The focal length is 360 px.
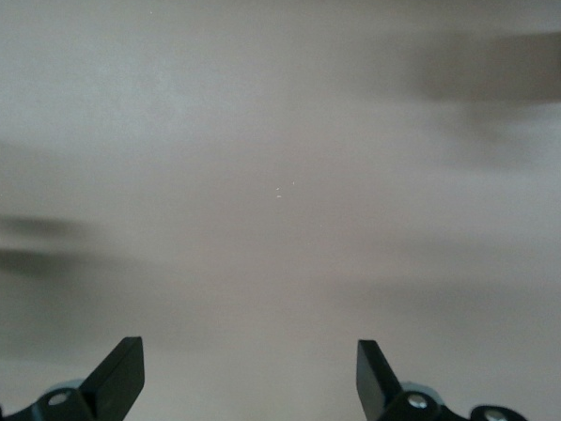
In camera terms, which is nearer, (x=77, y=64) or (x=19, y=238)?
(x=77, y=64)

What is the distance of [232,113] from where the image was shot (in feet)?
1.88

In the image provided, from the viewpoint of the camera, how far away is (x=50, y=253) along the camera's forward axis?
0.63 m

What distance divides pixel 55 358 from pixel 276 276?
1.458 feet

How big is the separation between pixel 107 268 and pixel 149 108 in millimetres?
283

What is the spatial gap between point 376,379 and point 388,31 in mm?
545

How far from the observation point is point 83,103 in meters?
0.58

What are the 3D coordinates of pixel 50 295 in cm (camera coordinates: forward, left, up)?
(64.0, 41.3, -15.2)

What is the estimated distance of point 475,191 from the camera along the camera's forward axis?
22.43 inches

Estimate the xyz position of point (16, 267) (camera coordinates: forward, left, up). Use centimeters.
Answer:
(63.5, 46.9, -10.1)

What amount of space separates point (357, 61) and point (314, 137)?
0.423 ft

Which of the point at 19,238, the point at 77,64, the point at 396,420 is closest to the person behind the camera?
the point at 396,420

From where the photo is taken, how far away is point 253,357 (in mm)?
637

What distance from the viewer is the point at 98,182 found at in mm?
602

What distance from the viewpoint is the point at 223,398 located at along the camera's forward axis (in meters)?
0.66

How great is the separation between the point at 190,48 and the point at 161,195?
23.6 centimetres

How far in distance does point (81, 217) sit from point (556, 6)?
798 mm

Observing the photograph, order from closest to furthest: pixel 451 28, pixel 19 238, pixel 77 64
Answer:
pixel 451 28
pixel 77 64
pixel 19 238

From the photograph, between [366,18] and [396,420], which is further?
[366,18]

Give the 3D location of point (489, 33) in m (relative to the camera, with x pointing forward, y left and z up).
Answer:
(0.533, -0.304, 0.259)

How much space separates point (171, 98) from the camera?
57.3cm

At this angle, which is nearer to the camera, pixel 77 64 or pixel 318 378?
pixel 77 64

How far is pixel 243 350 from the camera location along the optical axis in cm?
63.6
